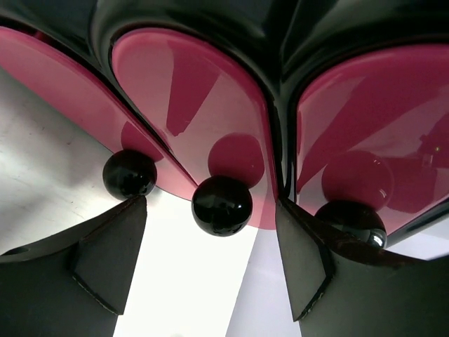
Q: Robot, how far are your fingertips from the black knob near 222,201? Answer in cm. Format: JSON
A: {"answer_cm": 3}
